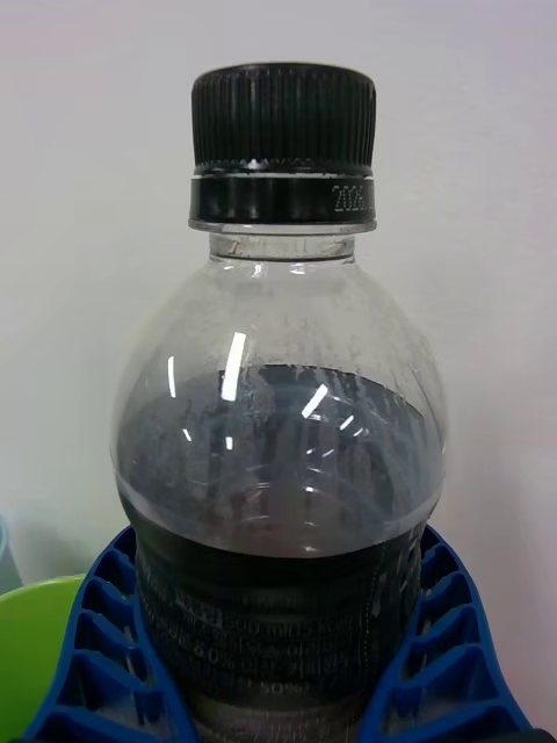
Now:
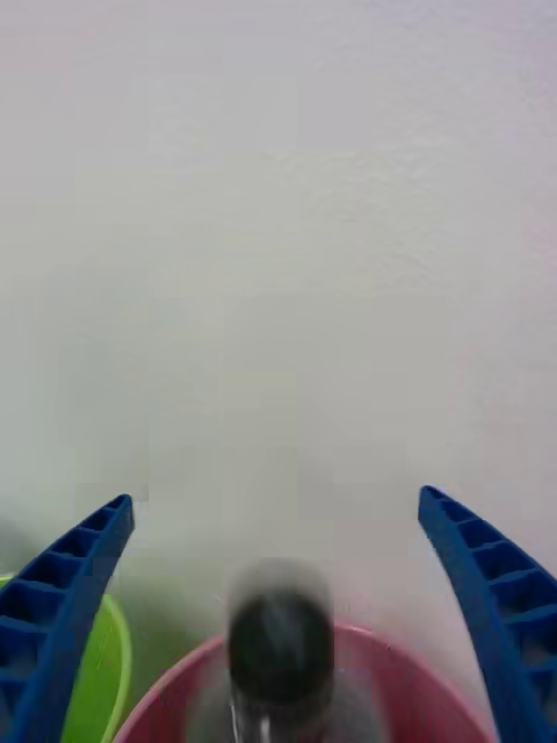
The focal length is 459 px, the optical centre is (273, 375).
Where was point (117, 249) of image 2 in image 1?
[147, 278]
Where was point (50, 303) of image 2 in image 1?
[85, 328]
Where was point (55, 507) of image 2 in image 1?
[90, 518]
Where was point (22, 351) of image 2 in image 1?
[60, 372]
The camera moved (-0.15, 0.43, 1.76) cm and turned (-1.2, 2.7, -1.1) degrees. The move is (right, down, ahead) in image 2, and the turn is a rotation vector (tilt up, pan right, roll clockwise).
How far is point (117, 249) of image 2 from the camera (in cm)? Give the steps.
Same point in image 1: (147, 278)
Lens distortion: small
Without the rotation = (147, 278) rotated by (1.2, -2.7, 1.1) degrees = (125, 264)
Parallax in y = 264 - 249 = 15 px
Pixels from centre = 264 - 375 = -111 px
Depth = (focal length × move down - pixels from centre × move ahead) / parallax = (459 × 0.43 - (-111) × 1.76) / 15 = (197.37 - (-195.36)) / 15 = 392.73 / 15 = 26.2 cm
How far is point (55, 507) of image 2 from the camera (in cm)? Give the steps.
Same point in image 1: (90, 518)
Lens distortion: small
Without the rotation = (90, 518) rotated by (1.2, -2.7, 1.1) degrees = (63, 507)
Parallax in x = 63 - 55 = 8 px, too small to triangulate
Depth by eye ≈ 35.3 cm
